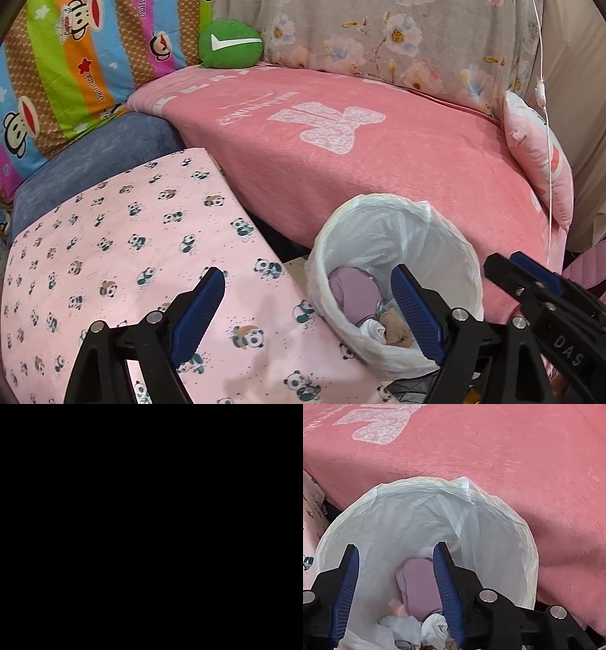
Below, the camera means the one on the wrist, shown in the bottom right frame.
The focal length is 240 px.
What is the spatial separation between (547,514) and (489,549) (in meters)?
0.10

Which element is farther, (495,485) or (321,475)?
(321,475)

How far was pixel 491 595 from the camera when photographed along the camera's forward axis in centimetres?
8.8

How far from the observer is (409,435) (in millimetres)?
398

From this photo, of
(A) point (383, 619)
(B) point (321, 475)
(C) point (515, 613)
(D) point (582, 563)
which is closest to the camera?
(C) point (515, 613)

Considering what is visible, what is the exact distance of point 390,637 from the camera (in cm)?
26.7

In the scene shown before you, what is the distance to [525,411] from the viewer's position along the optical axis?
1.332 ft

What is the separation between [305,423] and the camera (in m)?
0.52

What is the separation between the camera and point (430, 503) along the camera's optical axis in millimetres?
347

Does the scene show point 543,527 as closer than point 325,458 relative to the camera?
Yes

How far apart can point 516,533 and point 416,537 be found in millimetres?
186

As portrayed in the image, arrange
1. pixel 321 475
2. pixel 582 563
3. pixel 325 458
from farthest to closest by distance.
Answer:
pixel 321 475, pixel 325 458, pixel 582 563

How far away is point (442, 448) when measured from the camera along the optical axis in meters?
0.36

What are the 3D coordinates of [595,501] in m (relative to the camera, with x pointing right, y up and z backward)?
(0.183, 0.024, -0.267)

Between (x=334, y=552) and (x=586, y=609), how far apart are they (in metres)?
0.35

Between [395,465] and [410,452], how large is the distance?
0.03 metres

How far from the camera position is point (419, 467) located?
34.2 centimetres

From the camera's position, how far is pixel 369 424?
1.458 feet

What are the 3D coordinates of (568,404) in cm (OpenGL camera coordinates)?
(24.6, 22.9, -40.2)

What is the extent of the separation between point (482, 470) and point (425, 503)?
0.10 m

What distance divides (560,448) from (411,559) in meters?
0.32

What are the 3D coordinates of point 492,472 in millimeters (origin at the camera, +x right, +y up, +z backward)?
(52, 70, -316)

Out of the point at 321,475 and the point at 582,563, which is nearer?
the point at 582,563
